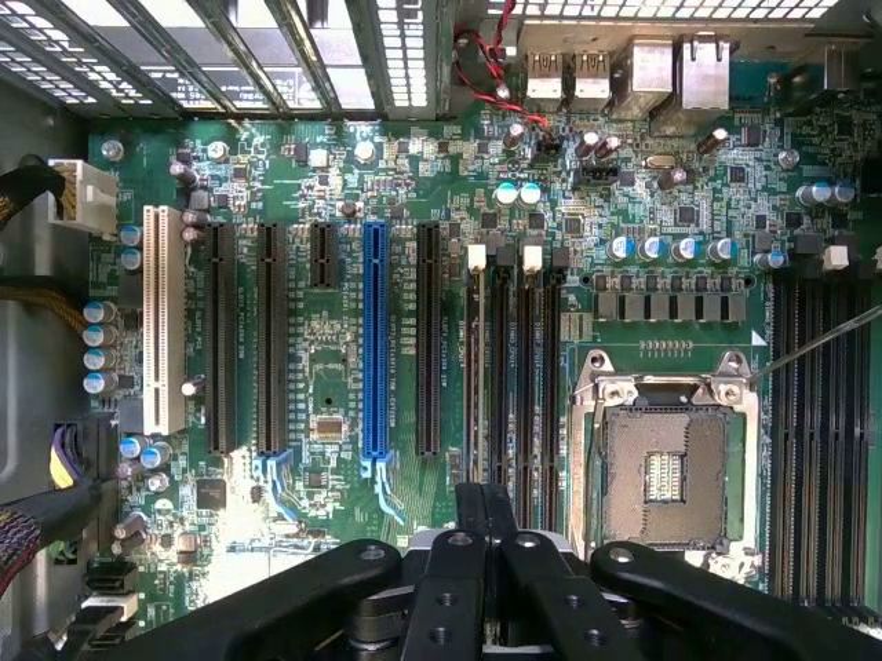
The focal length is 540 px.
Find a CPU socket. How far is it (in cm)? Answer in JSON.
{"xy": [667, 470], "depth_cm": 21.7}
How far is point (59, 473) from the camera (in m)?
0.18
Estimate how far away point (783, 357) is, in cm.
19.3
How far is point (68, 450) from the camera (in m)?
0.18
